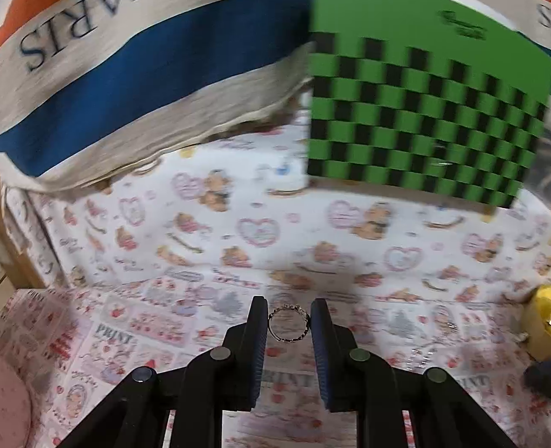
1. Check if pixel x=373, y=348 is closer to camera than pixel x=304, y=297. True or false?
True.
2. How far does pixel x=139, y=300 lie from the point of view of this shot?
Approximately 24.7 cm.
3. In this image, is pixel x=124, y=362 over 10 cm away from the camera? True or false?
True.
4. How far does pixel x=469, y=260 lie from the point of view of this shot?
Pixel x=469, y=260 sits about 20.3 cm away.
